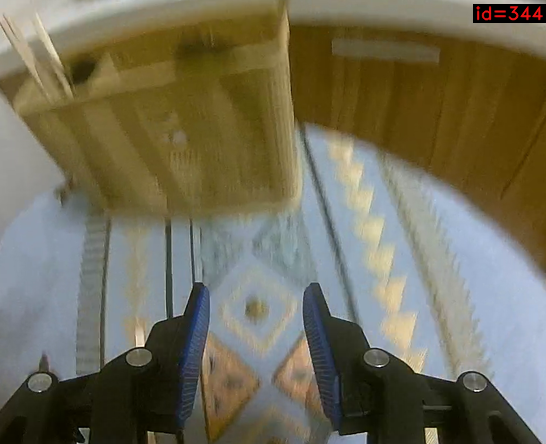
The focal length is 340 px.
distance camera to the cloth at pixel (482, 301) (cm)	21.2
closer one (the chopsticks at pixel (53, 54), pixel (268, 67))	pixel (268, 67)
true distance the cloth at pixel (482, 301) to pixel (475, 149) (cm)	38.9
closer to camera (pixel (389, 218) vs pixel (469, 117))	pixel (389, 218)
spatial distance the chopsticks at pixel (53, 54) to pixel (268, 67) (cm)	18.4
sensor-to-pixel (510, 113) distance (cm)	41.4
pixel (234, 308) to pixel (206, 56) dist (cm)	16.9
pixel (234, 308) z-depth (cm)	23.7
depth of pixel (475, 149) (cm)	49.6
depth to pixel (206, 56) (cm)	14.9
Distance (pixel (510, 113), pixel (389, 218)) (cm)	36.7
